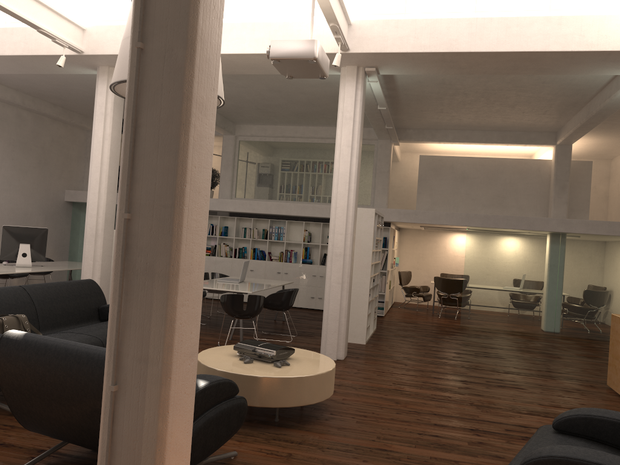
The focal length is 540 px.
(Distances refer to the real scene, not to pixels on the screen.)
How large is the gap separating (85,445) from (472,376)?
631 cm

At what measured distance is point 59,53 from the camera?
31.6 feet

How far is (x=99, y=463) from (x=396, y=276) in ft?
53.4

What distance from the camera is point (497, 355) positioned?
1050cm

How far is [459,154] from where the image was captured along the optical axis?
18736mm

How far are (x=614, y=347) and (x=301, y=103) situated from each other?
28.0 ft

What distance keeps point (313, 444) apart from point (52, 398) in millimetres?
2511

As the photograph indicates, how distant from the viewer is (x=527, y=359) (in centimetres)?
1029

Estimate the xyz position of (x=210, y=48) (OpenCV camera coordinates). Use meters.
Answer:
(-0.58, -1.08, 3.14)

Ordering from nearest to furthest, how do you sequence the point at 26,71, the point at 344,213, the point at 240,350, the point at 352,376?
1. the point at 240,350
2. the point at 352,376
3. the point at 344,213
4. the point at 26,71

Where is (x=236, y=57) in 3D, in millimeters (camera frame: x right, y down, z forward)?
(-1254, -2977, 9150)

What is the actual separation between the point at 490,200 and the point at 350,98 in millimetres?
7666

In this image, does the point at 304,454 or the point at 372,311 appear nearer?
the point at 304,454

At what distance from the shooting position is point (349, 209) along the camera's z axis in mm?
9131

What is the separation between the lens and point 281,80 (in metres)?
11.5

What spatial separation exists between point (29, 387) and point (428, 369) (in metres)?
6.44

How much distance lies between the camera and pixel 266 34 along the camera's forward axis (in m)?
8.77

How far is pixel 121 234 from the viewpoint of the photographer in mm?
2993

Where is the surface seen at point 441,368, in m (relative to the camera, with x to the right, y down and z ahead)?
(2.20, 2.28, 9.02)

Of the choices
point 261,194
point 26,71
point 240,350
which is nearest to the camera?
point 240,350

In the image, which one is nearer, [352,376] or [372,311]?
[352,376]

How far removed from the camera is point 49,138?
1584 centimetres

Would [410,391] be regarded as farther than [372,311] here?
No
